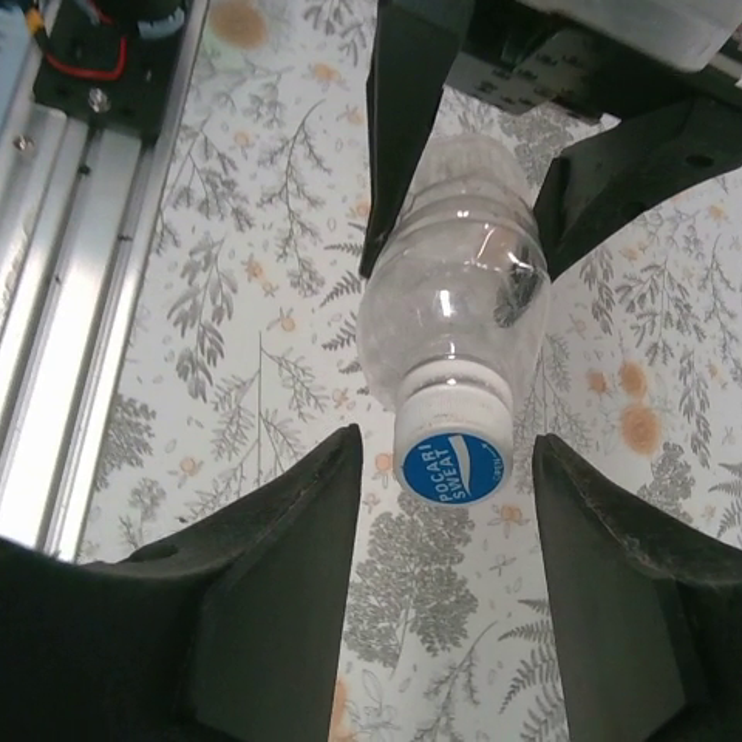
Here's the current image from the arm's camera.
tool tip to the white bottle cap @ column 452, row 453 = 0.004 m.
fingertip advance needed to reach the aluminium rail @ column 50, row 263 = 0.188 m.
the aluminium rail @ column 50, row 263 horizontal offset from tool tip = Left: 0.233 m.
